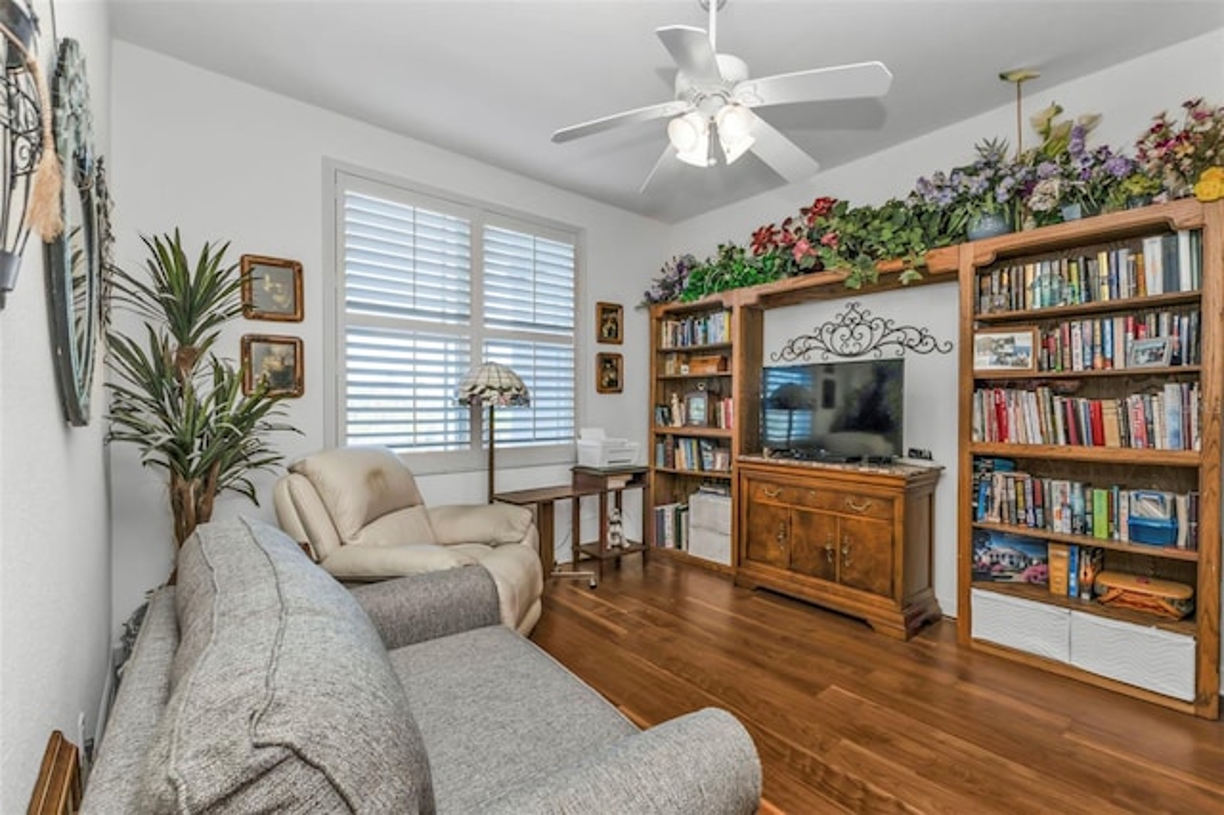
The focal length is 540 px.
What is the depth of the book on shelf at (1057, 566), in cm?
254.5
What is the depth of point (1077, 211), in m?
2.44
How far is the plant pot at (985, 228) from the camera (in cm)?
267.1
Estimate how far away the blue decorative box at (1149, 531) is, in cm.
227.7
